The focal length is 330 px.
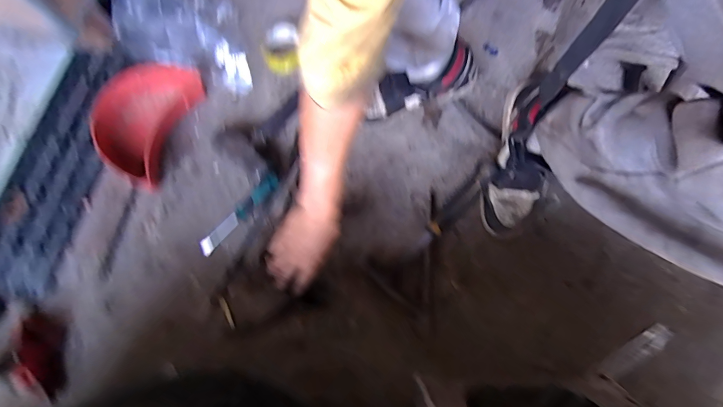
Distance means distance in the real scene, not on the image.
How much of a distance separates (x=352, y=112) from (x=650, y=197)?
32.7cm

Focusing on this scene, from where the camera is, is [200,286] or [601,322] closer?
[601,322]

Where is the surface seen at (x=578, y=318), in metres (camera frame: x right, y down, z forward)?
(0.354, 0.188, 0.545)

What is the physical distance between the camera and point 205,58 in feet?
2.286

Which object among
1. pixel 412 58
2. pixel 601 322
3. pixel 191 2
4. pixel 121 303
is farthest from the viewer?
pixel 191 2

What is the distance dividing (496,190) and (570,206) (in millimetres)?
151

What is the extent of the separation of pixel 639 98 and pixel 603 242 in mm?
296

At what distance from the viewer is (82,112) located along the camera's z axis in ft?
2.300

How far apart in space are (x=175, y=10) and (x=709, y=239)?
92.6 centimetres

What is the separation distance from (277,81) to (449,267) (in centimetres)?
52.6

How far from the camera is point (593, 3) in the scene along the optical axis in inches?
19.82

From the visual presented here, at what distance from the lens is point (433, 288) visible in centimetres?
56.8

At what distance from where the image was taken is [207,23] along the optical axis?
724 millimetres

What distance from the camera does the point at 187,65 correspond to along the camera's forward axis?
676mm

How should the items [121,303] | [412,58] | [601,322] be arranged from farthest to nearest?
1. [121,303]
2. [601,322]
3. [412,58]

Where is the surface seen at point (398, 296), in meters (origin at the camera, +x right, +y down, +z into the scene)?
(0.063, 0.157, 0.565)

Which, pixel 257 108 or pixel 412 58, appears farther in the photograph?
pixel 257 108

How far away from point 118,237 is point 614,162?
80.6 centimetres

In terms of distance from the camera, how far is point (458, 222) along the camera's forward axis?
1.924ft

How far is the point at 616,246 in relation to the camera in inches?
22.67

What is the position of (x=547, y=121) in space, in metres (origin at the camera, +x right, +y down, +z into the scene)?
(0.232, -0.102, 0.416)

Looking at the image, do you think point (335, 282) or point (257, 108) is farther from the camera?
point (257, 108)

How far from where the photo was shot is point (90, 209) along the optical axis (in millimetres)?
633
